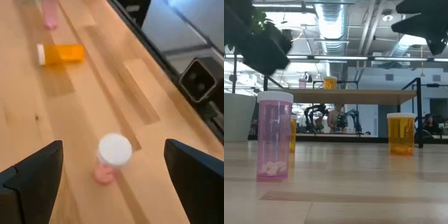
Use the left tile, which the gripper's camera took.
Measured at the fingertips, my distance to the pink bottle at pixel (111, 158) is 4.4 centimetres.
